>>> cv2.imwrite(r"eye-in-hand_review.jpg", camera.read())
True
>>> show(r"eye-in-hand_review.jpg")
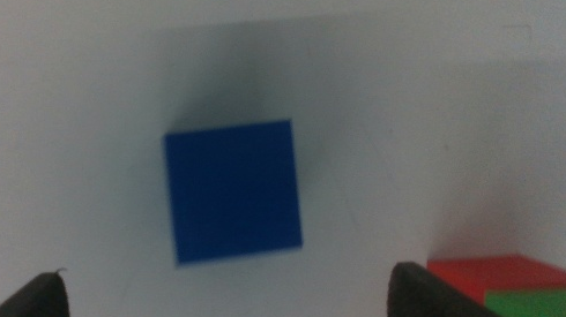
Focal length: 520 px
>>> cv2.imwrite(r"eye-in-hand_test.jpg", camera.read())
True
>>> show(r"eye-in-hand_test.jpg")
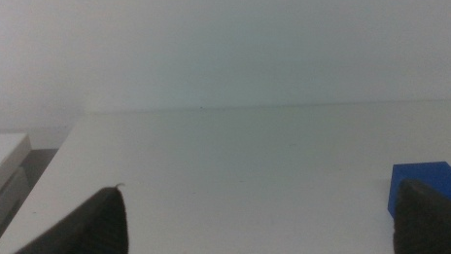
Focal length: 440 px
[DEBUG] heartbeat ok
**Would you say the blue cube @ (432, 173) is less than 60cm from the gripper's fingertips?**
yes

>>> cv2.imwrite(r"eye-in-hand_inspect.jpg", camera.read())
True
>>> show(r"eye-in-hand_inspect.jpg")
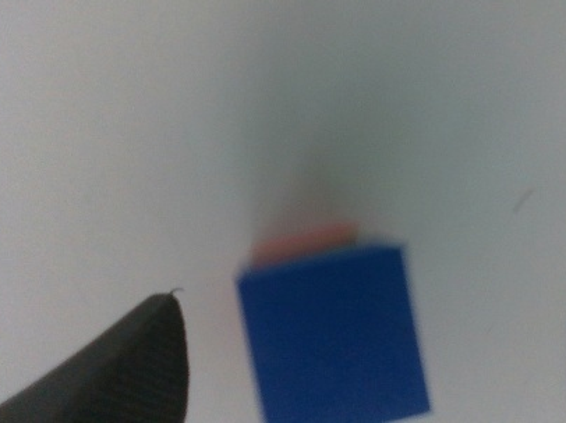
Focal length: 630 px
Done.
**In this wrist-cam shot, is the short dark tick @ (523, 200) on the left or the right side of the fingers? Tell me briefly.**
Right, as far as I can tell.

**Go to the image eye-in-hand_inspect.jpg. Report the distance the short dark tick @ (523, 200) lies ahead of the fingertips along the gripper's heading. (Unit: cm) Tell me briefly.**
21.5cm or so.

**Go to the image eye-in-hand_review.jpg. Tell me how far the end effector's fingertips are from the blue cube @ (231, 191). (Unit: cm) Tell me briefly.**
Looks like 8.4cm.

